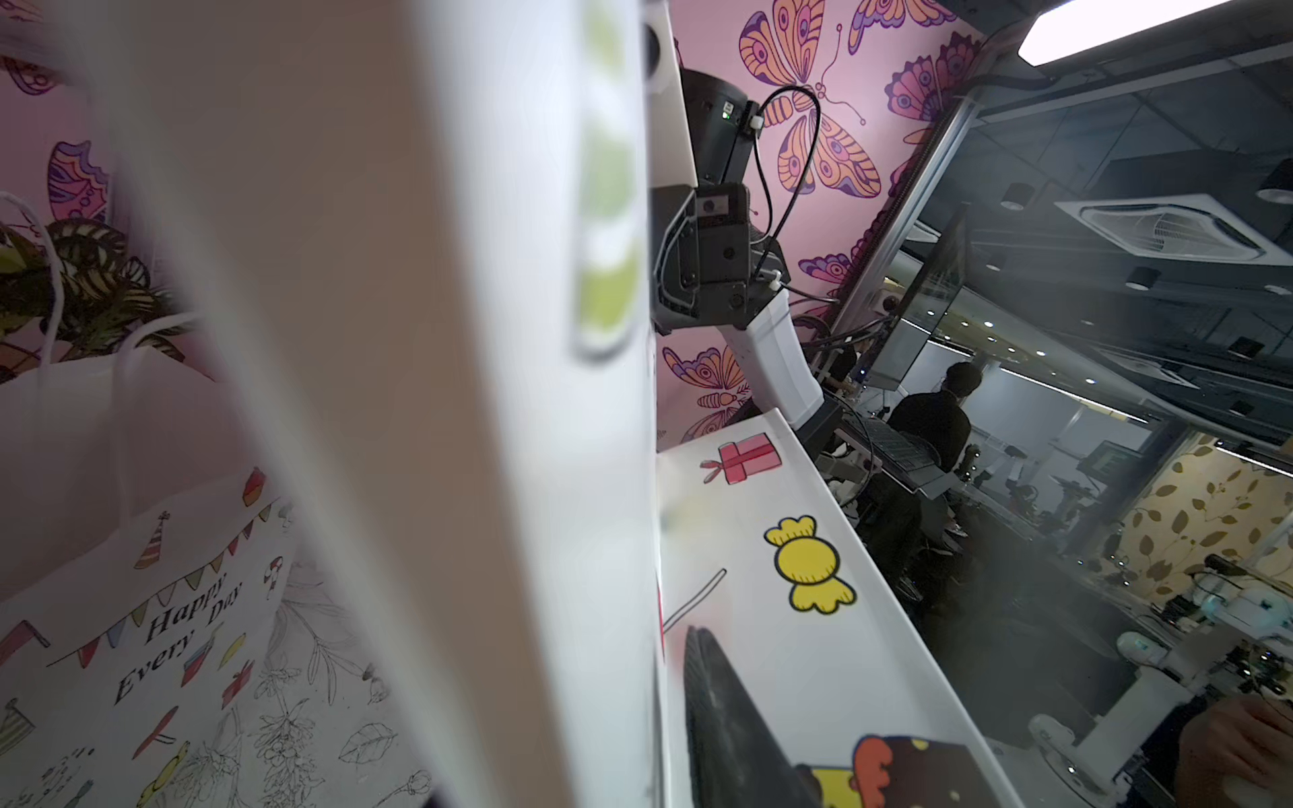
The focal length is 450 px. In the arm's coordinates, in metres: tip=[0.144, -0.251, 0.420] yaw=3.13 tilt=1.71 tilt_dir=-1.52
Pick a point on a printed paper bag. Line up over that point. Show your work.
Printed paper bag: at (137, 637)
Spot straight below the gripper: below the image
Gap right in the image: about -0.203 m
Gap up in the image: about 0.125 m
Image right, in the arm's axes = (cos(yaw), sin(yaw)) = (cos(3.13), sin(3.13)) = (-1.000, 0.012)
Image up, in the arm's axes = (-sin(yaw), cos(yaw)) = (-0.012, -1.000)
Move = gap right * image right + gap up * image up = -0.203 * (-1.000, 0.012) + 0.125 * (-0.012, -1.000) = (0.202, -0.127) m
Goal = tip + move = (0.144, -0.251) + (0.202, -0.127) = (0.346, -0.378) m
Length of the move = sqrt(0.202^2 + (-0.127)^2) = 0.239 m
Lined up already (within 0.02 m)? 0.239 >= 0.02, so no
